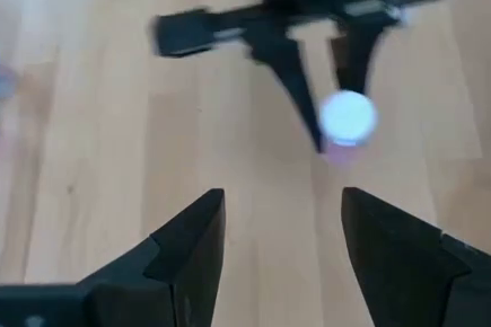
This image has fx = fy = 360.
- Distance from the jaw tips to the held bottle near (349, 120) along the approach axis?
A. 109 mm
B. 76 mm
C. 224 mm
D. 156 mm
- B. 76 mm
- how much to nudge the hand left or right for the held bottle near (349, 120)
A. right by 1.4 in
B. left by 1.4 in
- A. right by 1.4 in
